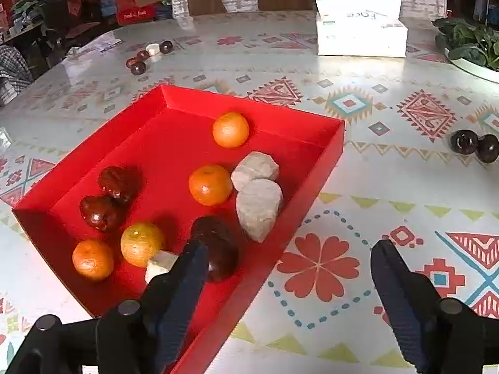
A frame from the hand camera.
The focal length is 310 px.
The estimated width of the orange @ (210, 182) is 1.3 inches.
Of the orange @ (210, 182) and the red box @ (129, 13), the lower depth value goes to the orange.
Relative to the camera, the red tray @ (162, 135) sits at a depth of 12.5 inches.
